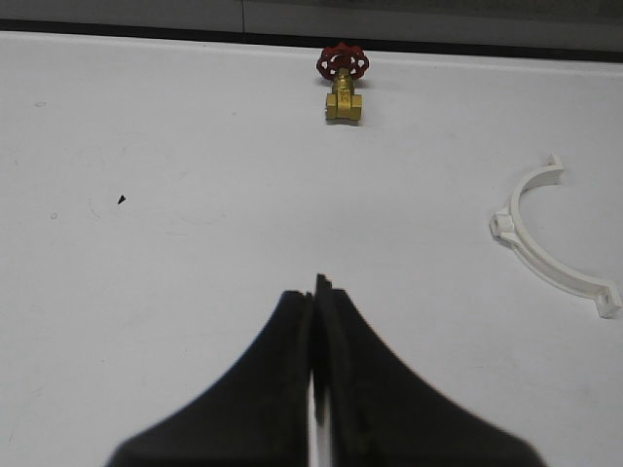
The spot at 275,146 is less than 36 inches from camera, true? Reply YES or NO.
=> YES
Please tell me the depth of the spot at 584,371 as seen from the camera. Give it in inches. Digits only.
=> 13.0
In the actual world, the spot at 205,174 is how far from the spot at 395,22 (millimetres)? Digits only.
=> 279
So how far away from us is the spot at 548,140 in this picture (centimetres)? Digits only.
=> 47.1
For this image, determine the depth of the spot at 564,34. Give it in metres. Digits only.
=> 0.536
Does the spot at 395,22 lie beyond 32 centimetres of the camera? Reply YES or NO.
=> YES
